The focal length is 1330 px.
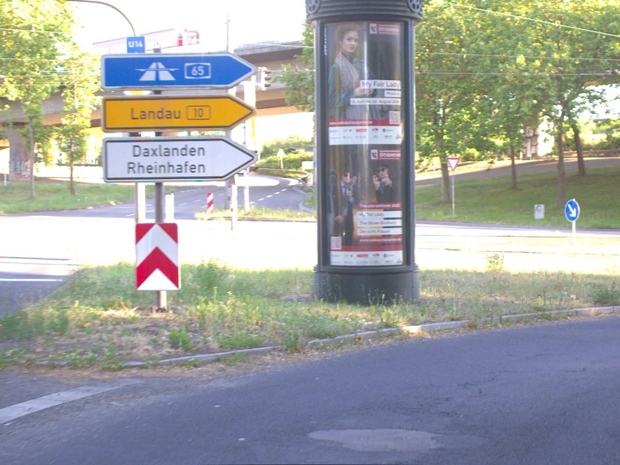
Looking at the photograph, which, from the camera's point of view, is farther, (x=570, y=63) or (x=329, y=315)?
(x=570, y=63)

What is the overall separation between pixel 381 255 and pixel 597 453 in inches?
386

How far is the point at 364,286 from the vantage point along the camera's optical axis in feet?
61.1

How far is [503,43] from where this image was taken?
63.0 meters

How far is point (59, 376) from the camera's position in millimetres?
11241

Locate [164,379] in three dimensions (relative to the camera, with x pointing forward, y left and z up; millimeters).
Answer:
(11452, 1256, -1256)

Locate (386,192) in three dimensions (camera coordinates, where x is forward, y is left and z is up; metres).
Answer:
(18.61, -1.08, 0.56)

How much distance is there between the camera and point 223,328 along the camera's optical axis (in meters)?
14.0

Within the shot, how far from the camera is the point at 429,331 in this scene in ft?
52.8

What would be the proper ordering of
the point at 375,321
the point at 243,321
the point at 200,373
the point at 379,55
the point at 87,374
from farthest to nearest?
the point at 379,55 > the point at 375,321 > the point at 243,321 > the point at 200,373 > the point at 87,374

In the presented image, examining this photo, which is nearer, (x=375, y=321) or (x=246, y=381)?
(x=246, y=381)

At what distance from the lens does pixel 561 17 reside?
218 feet

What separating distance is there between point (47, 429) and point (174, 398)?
1.73 metres

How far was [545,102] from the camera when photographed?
201 feet

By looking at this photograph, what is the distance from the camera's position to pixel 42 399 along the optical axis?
10.3 m

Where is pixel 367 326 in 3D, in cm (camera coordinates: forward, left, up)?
(1583, -68, -111)

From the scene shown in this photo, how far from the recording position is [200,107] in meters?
14.8

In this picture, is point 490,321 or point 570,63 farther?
point 570,63

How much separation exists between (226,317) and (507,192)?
65.3 metres

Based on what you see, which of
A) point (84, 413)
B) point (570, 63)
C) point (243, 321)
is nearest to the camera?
point (84, 413)

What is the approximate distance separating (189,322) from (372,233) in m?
5.36

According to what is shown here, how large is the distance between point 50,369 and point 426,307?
25.5 feet

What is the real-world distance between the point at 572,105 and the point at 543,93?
1492mm
